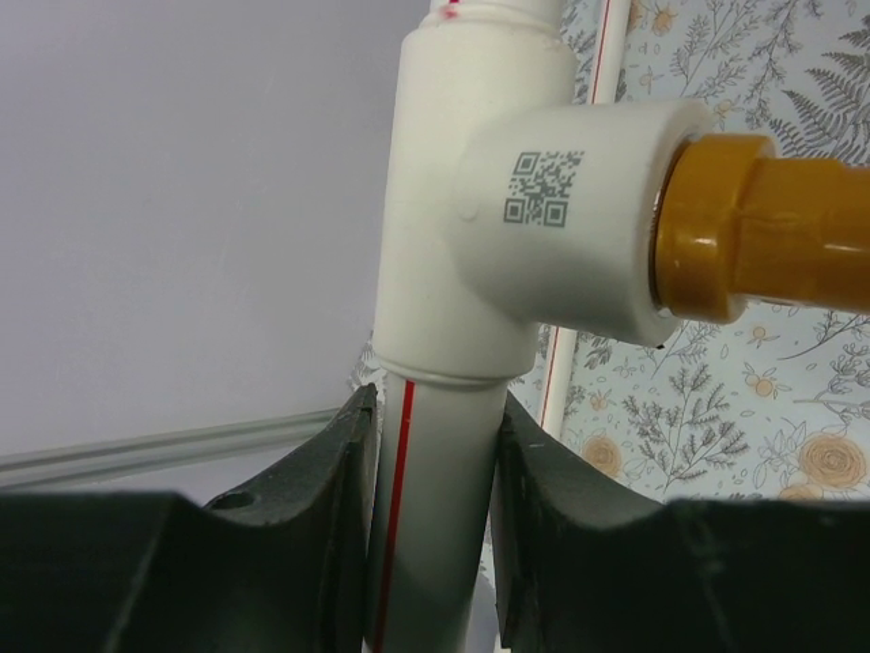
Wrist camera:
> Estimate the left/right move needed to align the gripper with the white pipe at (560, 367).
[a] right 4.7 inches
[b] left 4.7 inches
[a] right 4.7 inches
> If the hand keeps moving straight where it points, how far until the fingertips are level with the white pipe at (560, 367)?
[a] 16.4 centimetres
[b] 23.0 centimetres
[b] 23.0 centimetres
